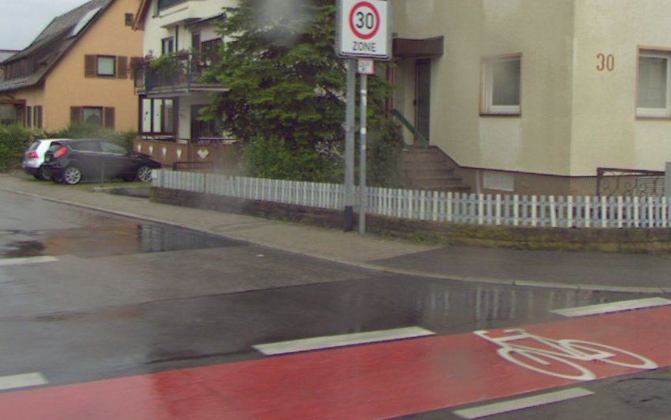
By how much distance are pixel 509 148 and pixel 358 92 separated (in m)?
3.40

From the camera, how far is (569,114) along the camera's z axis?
48.5 ft

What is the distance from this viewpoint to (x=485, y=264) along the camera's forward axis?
8579 mm

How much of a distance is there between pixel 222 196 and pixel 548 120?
645 centimetres

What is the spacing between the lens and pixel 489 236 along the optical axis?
33.5ft

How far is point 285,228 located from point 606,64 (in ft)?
24.5

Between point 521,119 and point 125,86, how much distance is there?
97.0 ft

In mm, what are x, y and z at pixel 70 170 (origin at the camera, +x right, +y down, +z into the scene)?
(-8604, -1240, 24913)

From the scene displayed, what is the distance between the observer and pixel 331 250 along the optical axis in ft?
31.8

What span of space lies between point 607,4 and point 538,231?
6851 mm

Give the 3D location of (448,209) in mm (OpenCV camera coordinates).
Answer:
(1613, -25, 11313)

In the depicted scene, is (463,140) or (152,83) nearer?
(463,140)

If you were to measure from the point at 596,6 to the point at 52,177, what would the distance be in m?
16.9

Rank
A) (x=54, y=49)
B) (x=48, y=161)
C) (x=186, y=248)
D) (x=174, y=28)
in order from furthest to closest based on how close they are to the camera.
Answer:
(x=54, y=49), (x=174, y=28), (x=48, y=161), (x=186, y=248)

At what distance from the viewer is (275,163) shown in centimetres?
1637

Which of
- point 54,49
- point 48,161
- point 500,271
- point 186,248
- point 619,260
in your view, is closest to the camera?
point 500,271

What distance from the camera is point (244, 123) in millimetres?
18568

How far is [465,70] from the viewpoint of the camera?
17.1 meters

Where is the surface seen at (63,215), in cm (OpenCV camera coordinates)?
(-470, 10, 1333)

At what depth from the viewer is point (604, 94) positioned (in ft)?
49.6

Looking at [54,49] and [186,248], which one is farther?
[54,49]

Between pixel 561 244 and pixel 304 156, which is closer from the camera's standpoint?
pixel 561 244

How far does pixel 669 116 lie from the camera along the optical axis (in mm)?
16124
